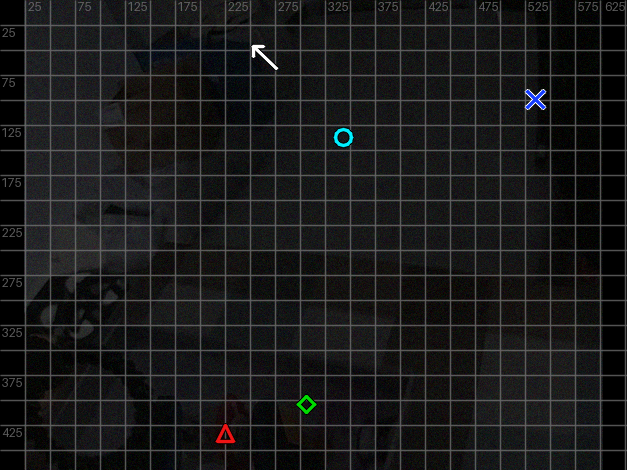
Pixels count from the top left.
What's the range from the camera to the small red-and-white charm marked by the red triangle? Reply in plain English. The small red-and-white charm marked by the red triangle appears at a camera distance of 10.3 cm.
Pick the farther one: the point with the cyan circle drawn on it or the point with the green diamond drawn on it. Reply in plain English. When the point with the cyan circle drawn on it and the point with the green diamond drawn on it are compared by camera distance, the farther is the point with the cyan circle drawn on it.
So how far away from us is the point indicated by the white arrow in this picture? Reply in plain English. Along the camera's viewing axis, the point indicated by the white arrow is 135.9 cm out.
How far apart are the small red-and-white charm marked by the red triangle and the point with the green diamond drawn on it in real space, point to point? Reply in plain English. Taking depth into account, the small red-and-white charm marked by the red triangle and the point with the green diamond drawn on it are 14.3 cm apart.
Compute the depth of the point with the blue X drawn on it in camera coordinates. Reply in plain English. The point with the blue X drawn on it has a depth from the camera of 127.6 cm.
